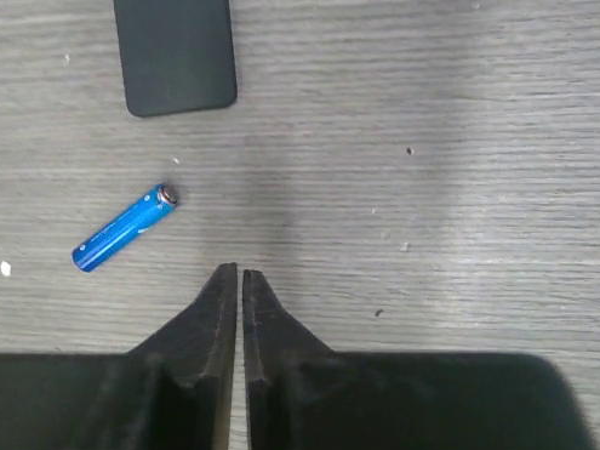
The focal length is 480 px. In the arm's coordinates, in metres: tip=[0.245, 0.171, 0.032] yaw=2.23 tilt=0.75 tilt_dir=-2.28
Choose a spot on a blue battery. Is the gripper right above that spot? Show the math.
Blue battery: pixel (156, 204)
Where the gripper would land: (249, 265)
Gap right in the picture: about -0.030 m
Gap up in the picture: about 0.022 m
Picture right, in the arm's axes = (cos(yaw), sin(yaw)) = (cos(2.23), sin(2.23)) = (-0.612, 0.790)
Picture up, in the arm's axes = (-sin(yaw), cos(yaw)) = (-0.790, -0.612)
Move = gap right * picture right + gap up * picture up = -0.030 * (-0.612, 0.790) + 0.022 * (-0.790, -0.612) = (0.001, -0.037) m
Goal = tip + move = (0.245, 0.171) + (0.001, -0.037) = (0.246, 0.134) m
Length of the move = sqrt(0.001^2 + (-0.037)^2) = 0.037 m
Lined up (within 0.02 m)? 0.037 >= 0.02, so no
